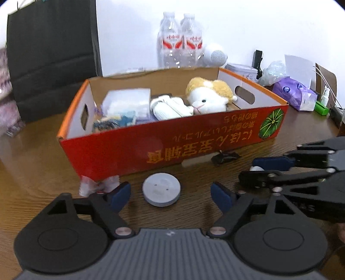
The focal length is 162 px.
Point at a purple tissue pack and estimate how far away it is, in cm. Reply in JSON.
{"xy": [297, 92], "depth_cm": 35.0}
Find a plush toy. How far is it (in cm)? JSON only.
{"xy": [211, 94], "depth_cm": 27.0}
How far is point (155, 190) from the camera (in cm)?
16.4
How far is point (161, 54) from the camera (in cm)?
41.6
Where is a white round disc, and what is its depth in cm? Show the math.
Pixel: (161, 191)
Opposite edges: (142, 189), (180, 189)
Apparent size = 180 - 142 = 38 px
Actual size ≈ 4.1 cm
Distance from the camera = focal length * actual size / apparent size = 162 * 4.1 / 38 = 17.5 cm
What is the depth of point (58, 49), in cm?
24.5
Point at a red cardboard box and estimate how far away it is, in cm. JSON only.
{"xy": [172, 148], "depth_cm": 18.2}
